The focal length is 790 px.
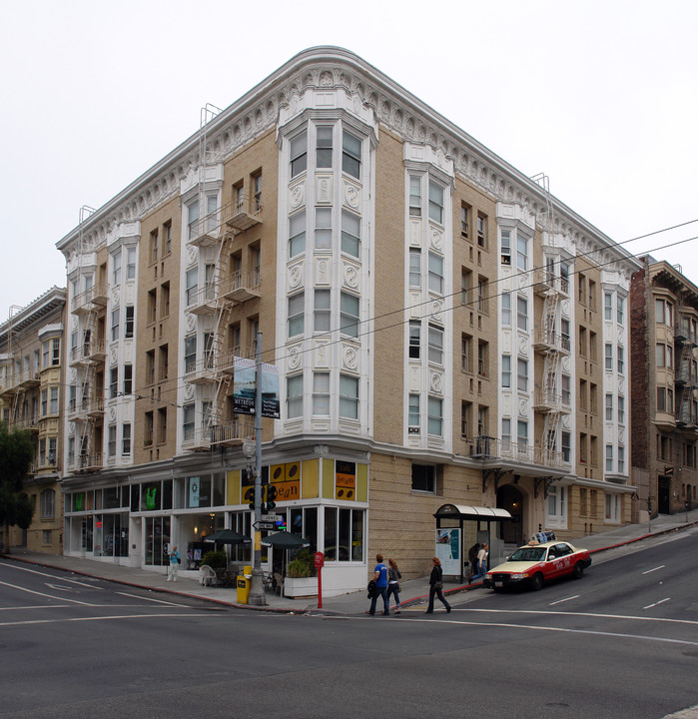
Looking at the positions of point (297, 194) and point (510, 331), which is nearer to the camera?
point (297, 194)

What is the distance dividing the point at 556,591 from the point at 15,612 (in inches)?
654

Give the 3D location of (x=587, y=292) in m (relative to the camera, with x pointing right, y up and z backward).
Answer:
(14.10, 3.98, -46.88)

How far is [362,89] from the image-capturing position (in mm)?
32469

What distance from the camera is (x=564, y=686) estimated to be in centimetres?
1103

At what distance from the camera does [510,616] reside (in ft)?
69.8

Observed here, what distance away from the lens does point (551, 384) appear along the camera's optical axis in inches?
1636

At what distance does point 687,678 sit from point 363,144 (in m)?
24.8

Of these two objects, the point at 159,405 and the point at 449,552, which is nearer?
the point at 449,552

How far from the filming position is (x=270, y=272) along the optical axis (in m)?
32.4

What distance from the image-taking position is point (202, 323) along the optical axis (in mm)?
36156

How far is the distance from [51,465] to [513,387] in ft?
94.0

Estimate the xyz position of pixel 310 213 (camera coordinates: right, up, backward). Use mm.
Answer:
(-1509, 5668, -30750)

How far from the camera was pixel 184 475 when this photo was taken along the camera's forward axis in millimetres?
36750

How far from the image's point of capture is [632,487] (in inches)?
1934

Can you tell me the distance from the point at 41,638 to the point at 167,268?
26560 mm

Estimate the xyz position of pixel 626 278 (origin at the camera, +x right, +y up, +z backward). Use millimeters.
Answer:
(17784, 5214, -50844)

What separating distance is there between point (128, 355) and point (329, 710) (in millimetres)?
35103

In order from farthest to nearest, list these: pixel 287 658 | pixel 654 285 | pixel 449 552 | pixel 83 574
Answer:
pixel 654 285, pixel 83 574, pixel 449 552, pixel 287 658

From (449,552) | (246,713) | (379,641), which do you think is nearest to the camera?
(246,713)

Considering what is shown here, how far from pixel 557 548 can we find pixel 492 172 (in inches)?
764

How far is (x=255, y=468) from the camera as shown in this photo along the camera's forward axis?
96.1ft

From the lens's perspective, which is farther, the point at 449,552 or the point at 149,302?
the point at 149,302
